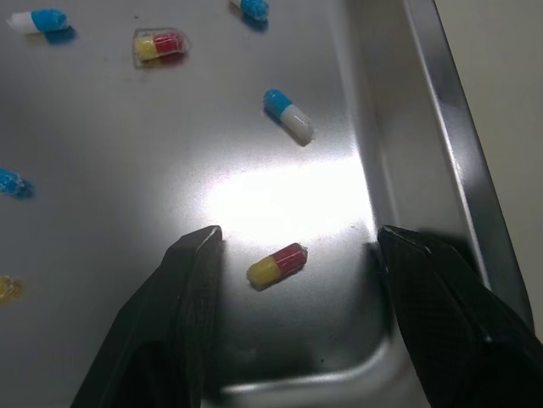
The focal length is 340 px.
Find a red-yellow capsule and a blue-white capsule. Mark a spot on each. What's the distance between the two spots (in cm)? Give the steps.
Red-yellow capsule: at (277, 264), depth ≈ 10.2 cm
Blue-white capsule: at (288, 115), depth ≈ 11.7 cm
Offset across the image ≈ 4.9 cm
Depth offset = 11.7 - 10.2 = 1.5 cm
Distance = sqrt(offset across the image^2 + depth offset^2) = sqrt(4.9^2 + 1.5^2) = 5.1 cm
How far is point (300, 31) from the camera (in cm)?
13.7
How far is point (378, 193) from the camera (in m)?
0.114
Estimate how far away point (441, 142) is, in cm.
9.5
